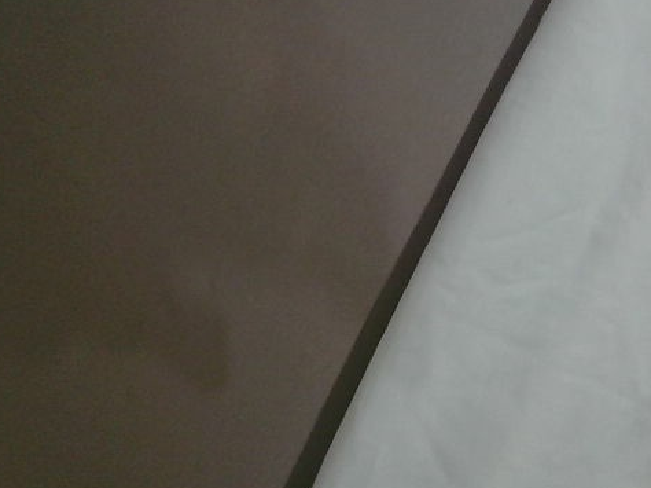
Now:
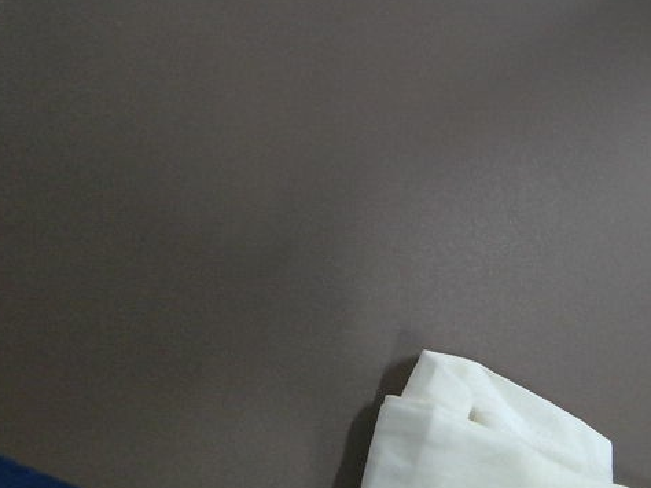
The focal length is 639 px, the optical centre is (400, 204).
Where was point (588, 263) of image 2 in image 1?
out of view
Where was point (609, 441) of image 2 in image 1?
out of view
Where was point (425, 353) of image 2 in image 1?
out of view
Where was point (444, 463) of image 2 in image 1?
out of view
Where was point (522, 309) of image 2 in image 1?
out of view
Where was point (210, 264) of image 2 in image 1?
out of view
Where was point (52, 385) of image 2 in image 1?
out of view
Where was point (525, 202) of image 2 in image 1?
out of view
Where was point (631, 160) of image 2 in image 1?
out of view
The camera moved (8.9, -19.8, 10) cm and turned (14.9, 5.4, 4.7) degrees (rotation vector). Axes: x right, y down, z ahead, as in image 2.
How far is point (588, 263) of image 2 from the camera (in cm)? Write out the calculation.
Same point in image 1: out of view, so can't triangulate
Depth ~ 26.1 cm
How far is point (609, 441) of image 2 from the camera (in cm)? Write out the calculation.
Same point in image 1: out of view, so can't triangulate
Depth ~ 23.8 cm
